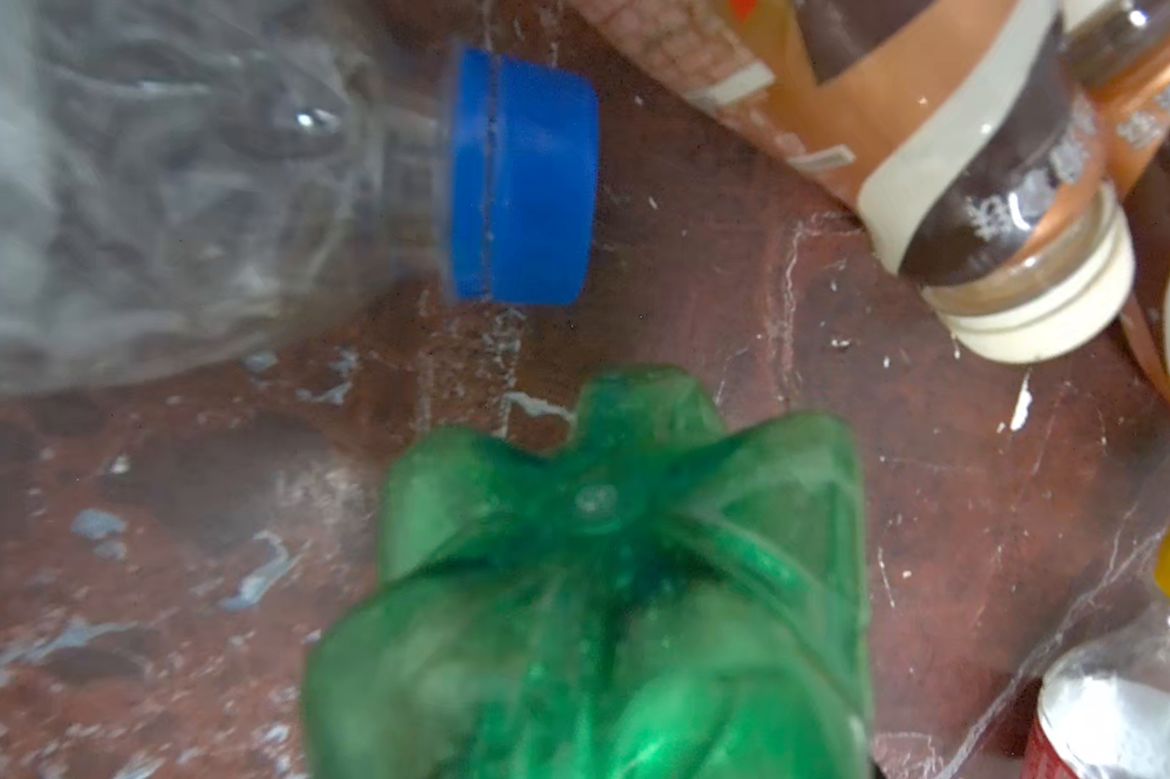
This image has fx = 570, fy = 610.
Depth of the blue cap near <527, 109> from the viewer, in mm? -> 69
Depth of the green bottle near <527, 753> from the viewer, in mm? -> 52
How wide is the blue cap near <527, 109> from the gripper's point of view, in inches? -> 0.7
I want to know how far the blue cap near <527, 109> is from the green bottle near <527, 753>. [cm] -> 6.6
